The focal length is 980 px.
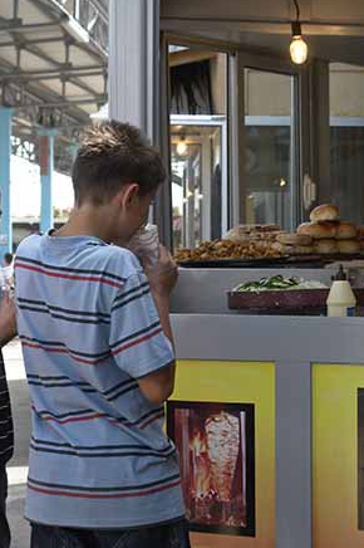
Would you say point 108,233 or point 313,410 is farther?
point 313,410

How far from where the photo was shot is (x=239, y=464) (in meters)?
3.33

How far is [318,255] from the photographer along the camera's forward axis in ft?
14.6

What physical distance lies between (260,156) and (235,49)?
1.09m

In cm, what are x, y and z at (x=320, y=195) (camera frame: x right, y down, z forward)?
(129, -73, 920)

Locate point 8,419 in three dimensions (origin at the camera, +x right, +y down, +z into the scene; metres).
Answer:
(-0.61, 0.51, 3.44)

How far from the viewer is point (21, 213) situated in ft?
163

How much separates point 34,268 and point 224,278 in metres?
1.81

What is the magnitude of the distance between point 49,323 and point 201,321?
111cm

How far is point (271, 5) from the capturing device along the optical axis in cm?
750

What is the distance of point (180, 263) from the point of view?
14.2 ft

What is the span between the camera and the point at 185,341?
3350 mm

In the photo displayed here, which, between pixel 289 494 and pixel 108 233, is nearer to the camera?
pixel 108 233

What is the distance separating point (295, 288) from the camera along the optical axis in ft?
11.6

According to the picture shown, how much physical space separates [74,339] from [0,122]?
2586 centimetres

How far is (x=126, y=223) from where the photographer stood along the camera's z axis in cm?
234

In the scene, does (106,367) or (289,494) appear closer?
(106,367)

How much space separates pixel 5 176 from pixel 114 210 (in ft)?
84.9

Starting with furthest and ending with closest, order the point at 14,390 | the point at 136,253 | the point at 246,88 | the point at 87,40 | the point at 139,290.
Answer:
the point at 87,40 > the point at 14,390 > the point at 246,88 > the point at 136,253 > the point at 139,290

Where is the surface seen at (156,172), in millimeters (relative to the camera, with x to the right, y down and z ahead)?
(-62, -245, 2369)

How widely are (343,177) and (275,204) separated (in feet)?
4.35

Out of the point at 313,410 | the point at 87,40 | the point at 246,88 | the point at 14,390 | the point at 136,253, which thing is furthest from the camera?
the point at 87,40

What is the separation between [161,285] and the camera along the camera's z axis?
2.56m
